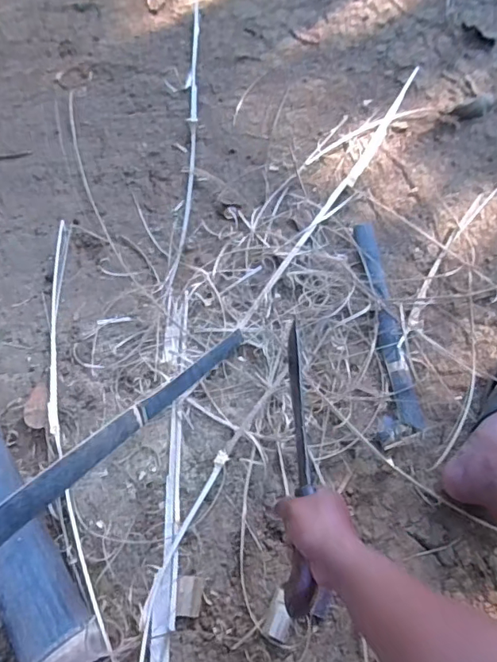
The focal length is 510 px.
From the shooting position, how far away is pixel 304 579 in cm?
53.3

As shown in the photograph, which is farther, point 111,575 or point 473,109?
point 473,109

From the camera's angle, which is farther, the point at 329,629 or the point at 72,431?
the point at 72,431

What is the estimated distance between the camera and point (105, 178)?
3.302ft

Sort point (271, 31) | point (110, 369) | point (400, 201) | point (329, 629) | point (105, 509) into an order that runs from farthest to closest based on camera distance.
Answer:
point (271, 31) → point (400, 201) → point (110, 369) → point (105, 509) → point (329, 629)

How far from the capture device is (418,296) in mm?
874

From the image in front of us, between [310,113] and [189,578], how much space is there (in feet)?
3.002

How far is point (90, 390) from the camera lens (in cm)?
79.6

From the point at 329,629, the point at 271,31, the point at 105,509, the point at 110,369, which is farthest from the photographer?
the point at 271,31

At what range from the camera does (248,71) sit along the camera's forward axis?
114.9 cm

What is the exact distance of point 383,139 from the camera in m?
1.051

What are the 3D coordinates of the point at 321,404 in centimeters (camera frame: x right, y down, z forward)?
(10.9, 11.1, 76.4)

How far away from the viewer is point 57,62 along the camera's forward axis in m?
1.174

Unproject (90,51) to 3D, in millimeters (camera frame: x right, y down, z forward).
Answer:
(-359, -631, 1194)

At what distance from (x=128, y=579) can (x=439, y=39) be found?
4.187 ft

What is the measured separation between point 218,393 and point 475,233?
0.554 m

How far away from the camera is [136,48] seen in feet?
3.931

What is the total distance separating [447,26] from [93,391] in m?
1.141

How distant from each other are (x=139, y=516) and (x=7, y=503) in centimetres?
34.1

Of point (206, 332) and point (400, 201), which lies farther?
point (400, 201)

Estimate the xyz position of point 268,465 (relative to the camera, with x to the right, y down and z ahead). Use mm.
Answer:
(30, 198, 738)

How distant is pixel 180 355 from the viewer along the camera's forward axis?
0.799m

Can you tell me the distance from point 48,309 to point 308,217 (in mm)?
487
